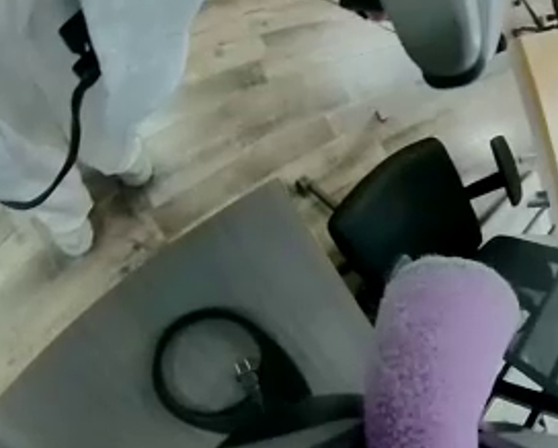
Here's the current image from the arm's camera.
Q1. Tell me how far into the scene the spot at (396, 138) sits, measured from the camera. [m] Roughly is fine. Just the number.
A1. 1.4

Q2. How much more distant from the viewpoint is the spot at (476, 144) than the spot at (148, 245) (m)? Roughly is fine. Just the number.
A2. 0.6

Q3. Tell which is farther away: the spot at (321, 153) or the spot at (183, 257).
A3. spot at (321, 153)

Q4. I'd like the distance from the camera to the spot at (405, 97). [m] Roughly is fine. Just the number.
A4. 1.4

Q5. What's the depth of the spot at (360, 239) in this frame (m)? Roughly is fine. Just the number.
A5. 0.8

Q6. Could you tell me how far apart the spot at (148, 245) and the spot at (476, 144) really are (m)? Roughly is fine. Just the number.
A6. 1.8

